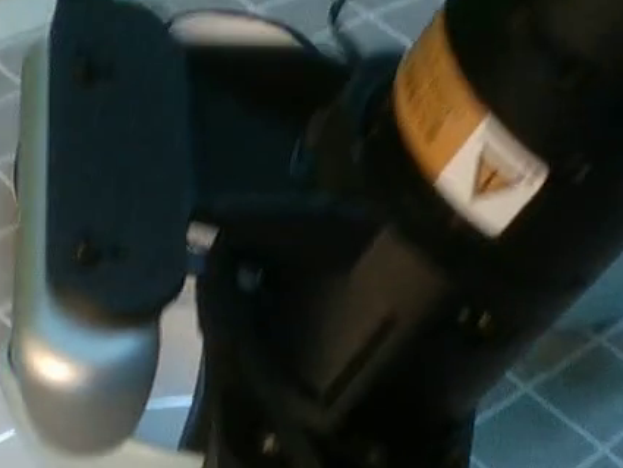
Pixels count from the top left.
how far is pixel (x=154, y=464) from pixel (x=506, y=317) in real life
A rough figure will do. About 13 cm, straight-line.
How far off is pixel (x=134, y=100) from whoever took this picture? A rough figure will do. Around 25 cm.
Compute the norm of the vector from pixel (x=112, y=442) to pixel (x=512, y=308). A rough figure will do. Somewhere around 8 cm.
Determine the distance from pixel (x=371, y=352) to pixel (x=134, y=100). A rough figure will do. Roughly 7 cm in a straight line.
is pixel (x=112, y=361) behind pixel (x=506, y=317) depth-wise nope
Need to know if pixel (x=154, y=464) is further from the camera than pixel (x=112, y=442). yep
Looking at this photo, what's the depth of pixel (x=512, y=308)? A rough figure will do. Somewhere near 26 cm.
